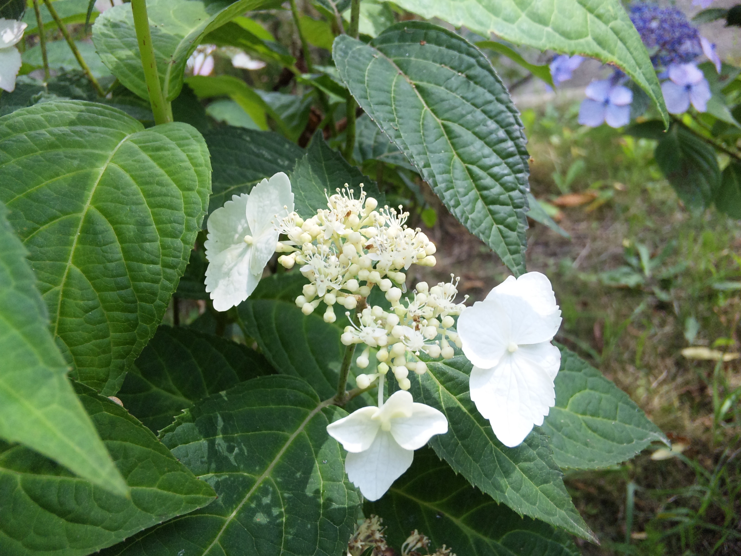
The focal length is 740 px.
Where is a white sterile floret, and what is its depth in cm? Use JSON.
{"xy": [513, 353], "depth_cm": 19.5}
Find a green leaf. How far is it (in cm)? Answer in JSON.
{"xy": [448, 126], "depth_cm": 21.4}
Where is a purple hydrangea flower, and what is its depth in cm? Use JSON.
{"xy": [605, 104], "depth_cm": 35.4}
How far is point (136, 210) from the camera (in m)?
0.194
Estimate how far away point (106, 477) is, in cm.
12.3
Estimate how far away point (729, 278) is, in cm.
44.6
